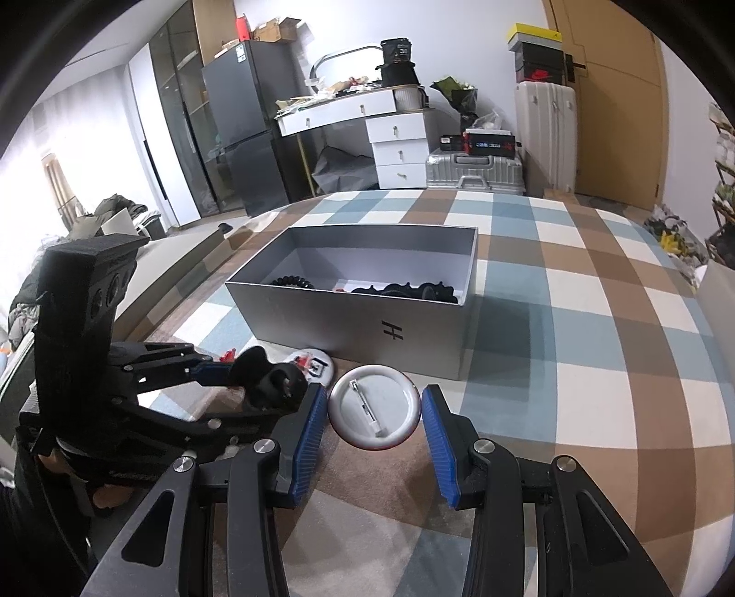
For this image, is the camera closer to the point at [539, 450] or not, when compared with the point at [248, 391]?
Answer:
yes
Now find how far the point at [539, 450] is from the round pin badge seen at [374, 406]. Measure in centimetres.
Answer:
10.3 cm
How far away from the viewer does the round pin badge seen at [374, 406] sit? Measure in centimetres.
Answer:
12.0 cm
What distance separates the point at [248, 391] from the point at [617, 358]? Measure in centimetres.
Answer:
27.2 cm
